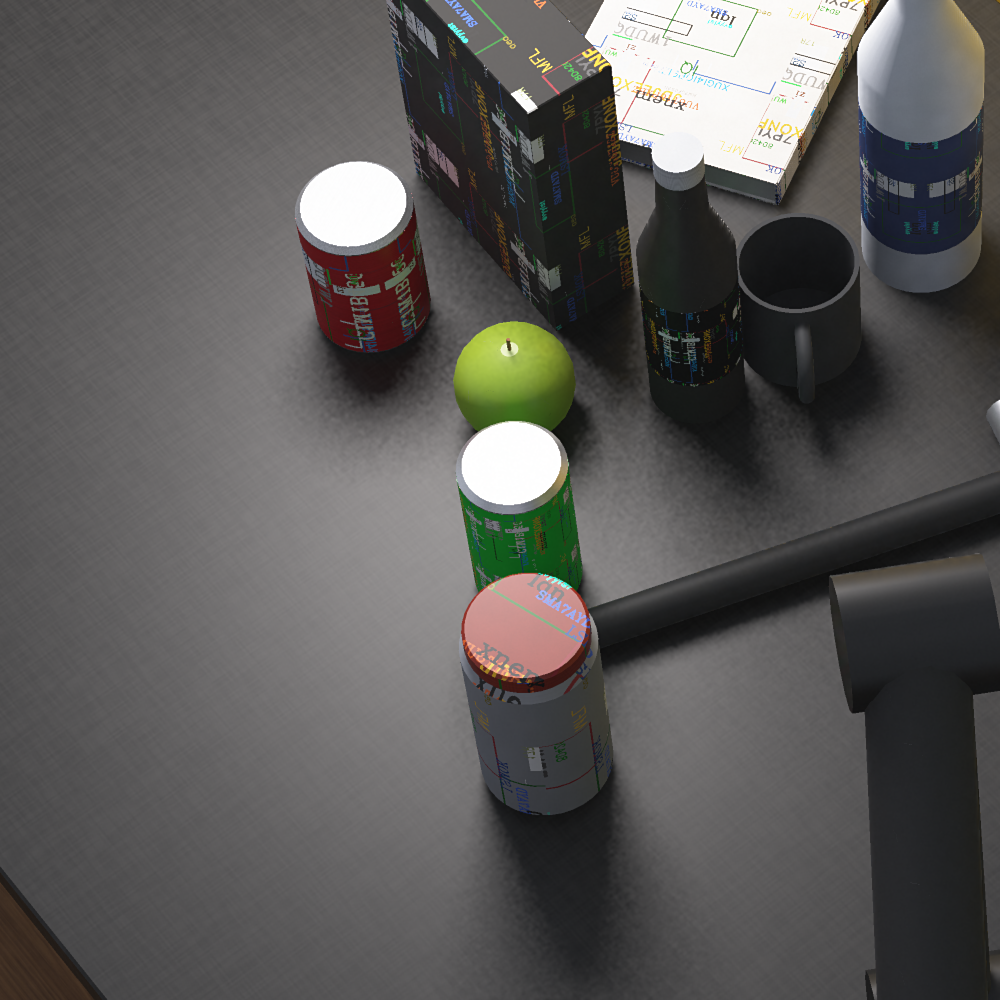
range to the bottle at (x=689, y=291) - 2.29 m
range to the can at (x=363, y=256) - 2.37 m
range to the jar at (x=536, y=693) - 2.15 m
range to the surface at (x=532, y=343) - 2.37 m
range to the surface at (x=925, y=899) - 1.74 m
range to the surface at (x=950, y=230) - 2.40 m
